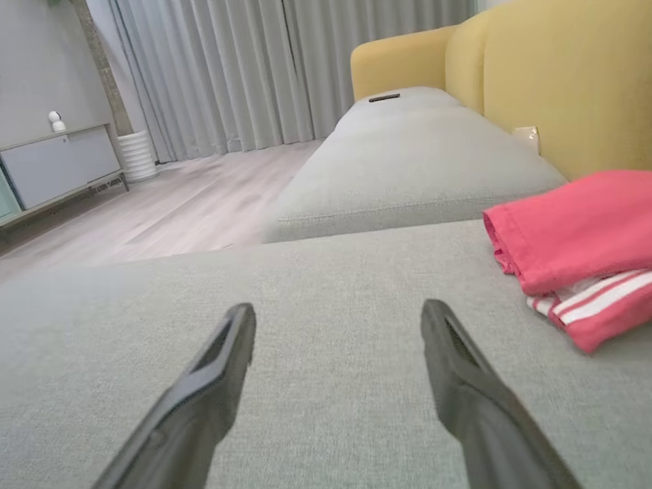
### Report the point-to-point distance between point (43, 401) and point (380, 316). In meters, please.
0.251 meters

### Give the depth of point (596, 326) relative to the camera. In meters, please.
0.230 meters

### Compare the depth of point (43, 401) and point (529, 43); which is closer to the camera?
point (43, 401)

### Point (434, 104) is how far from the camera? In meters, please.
1.656 meters

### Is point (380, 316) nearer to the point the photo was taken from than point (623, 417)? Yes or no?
no

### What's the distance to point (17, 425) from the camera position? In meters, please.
0.268 meters

